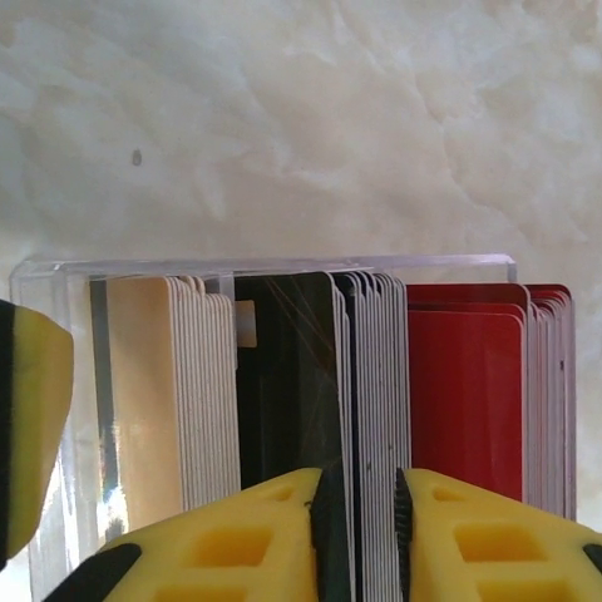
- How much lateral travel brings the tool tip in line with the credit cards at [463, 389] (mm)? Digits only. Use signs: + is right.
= 20
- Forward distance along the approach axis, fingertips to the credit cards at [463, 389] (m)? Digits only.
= 0.014
